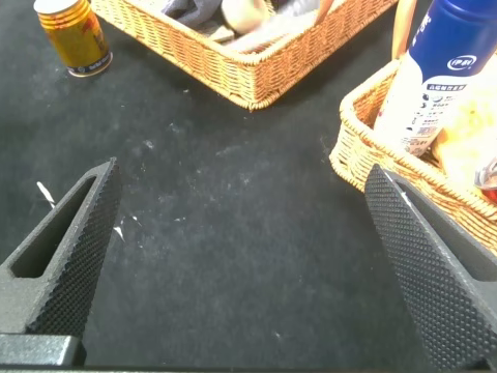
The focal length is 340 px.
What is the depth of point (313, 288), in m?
0.265
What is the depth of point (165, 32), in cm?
41.3
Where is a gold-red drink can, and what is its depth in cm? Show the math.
Location: (67, 17)
Edge pixels: (52, 44), (97, 21)
Span in pixels = √((97 - 52)² + (44 - 21)²) = 51 px
Physical span ≈ 6.4 cm
Distance from the camera = focal length · physical span / span in pixels = 340 · 6.4 / 51 = 42.7 cm
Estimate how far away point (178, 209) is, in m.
0.324
